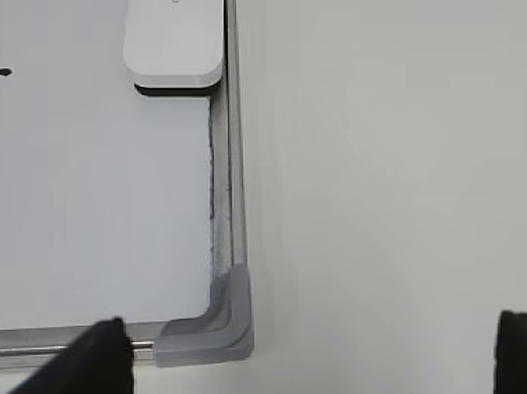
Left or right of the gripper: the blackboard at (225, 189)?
left

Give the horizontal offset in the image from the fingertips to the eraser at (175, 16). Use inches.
3.3in to the left

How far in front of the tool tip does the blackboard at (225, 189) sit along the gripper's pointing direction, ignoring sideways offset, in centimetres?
roughly 27.5cm

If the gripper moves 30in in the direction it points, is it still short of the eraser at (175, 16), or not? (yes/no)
no

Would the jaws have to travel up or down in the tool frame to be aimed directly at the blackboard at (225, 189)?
down

